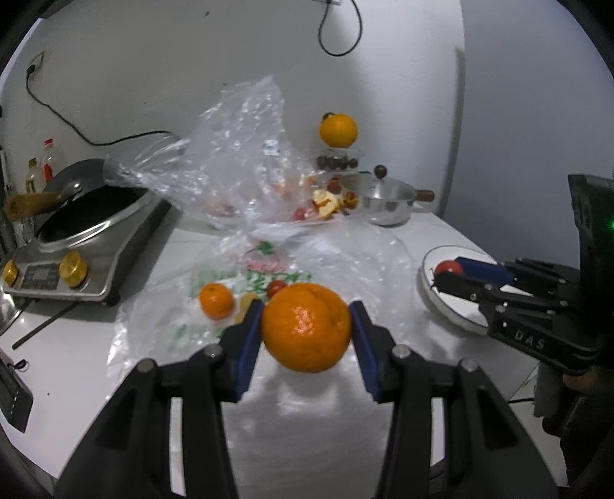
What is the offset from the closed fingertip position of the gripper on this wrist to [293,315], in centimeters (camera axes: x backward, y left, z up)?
(3.3, 0.4, 0.6)

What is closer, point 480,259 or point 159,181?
point 480,259

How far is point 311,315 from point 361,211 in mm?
369

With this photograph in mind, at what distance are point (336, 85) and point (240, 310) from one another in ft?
2.10

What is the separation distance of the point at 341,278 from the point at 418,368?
0.23 metres

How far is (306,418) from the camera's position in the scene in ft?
0.51

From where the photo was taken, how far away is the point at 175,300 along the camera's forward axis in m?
0.24

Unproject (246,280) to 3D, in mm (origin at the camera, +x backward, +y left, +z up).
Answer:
(-297, 76, -42)

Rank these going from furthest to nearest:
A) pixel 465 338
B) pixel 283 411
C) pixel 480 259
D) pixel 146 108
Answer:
pixel 146 108, pixel 480 259, pixel 465 338, pixel 283 411

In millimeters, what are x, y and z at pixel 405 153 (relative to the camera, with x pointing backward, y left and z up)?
(-728, -357, 334)

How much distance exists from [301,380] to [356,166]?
1.726ft

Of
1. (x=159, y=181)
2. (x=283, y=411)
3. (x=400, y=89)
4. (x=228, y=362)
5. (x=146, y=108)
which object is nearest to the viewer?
(x=228, y=362)

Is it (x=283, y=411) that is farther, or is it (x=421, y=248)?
(x=421, y=248)

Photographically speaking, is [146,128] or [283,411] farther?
[146,128]

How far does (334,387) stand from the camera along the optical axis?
182 millimetres

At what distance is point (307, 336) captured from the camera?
93 mm

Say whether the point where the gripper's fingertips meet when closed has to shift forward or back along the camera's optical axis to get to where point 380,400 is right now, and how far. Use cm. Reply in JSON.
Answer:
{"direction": "back", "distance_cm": 6.8}

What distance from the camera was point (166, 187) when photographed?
35.4 cm

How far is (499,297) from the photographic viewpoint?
102mm

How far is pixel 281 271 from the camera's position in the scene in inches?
12.11

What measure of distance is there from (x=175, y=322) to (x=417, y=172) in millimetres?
878

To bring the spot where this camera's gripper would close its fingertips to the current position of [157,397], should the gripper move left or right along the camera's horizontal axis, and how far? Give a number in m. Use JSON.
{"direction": "left", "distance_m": 0.047}

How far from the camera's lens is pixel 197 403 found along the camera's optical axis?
5.0cm

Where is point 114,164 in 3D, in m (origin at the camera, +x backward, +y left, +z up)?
(-0.308, 0.354, 0.157)

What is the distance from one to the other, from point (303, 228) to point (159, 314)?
220 mm

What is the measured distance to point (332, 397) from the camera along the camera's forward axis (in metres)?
0.17

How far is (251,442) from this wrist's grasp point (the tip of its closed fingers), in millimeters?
125
